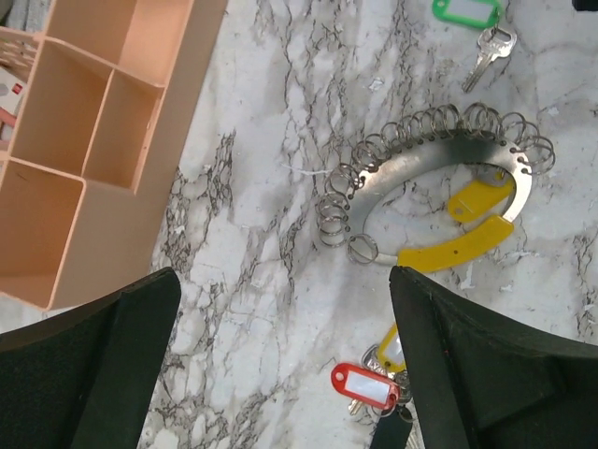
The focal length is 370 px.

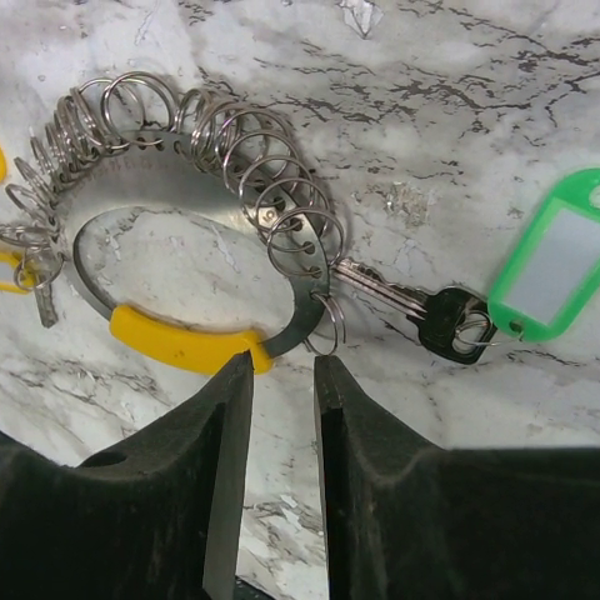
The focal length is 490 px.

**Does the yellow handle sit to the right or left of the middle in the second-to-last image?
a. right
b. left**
a

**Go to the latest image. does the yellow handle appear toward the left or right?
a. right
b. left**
b

